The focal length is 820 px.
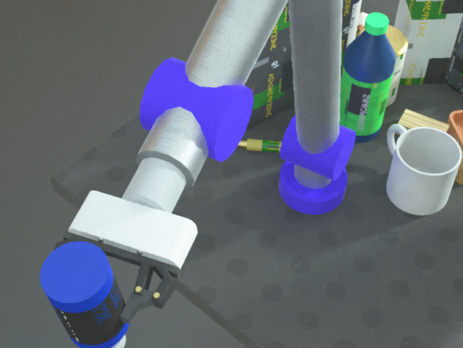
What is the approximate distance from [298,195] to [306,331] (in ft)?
0.61

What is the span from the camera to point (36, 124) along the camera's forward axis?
2.06m

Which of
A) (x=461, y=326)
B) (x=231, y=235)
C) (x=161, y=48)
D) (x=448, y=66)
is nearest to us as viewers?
(x=461, y=326)

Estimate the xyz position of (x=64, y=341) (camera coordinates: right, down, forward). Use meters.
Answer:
(-0.340, 0.340, 1.676)

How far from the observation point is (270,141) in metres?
1.18

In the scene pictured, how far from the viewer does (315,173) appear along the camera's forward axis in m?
1.07

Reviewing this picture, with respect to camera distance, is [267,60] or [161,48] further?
[161,48]

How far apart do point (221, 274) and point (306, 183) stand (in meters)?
0.17

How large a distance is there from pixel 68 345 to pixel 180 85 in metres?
1.10

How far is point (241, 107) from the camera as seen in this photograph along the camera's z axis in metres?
0.72

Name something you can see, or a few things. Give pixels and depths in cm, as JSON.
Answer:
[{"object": "mug", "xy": [424, 158], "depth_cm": 114.8}]

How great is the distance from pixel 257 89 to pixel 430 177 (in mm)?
271

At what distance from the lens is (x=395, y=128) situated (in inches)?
44.28

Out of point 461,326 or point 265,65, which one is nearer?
point 461,326

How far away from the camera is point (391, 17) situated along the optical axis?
4.540 ft

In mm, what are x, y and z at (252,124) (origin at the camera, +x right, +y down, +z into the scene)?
(30, -72, 1207)

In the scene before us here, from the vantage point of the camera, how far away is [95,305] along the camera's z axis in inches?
22.61

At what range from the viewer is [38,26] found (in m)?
2.31
